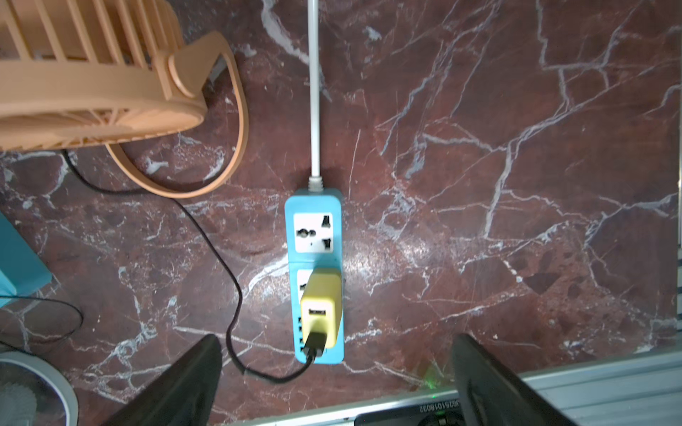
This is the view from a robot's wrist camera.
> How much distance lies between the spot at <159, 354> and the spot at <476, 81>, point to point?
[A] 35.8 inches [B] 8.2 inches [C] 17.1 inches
[C] 17.1 inches
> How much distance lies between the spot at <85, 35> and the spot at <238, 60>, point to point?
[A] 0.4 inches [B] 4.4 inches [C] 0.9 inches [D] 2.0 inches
[B] 4.4 inches
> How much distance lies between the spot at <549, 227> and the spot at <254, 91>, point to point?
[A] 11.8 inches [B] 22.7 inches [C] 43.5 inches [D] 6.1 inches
[A] 11.8 inches
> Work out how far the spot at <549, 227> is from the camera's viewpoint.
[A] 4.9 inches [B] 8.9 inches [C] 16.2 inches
[B] 8.9 inches
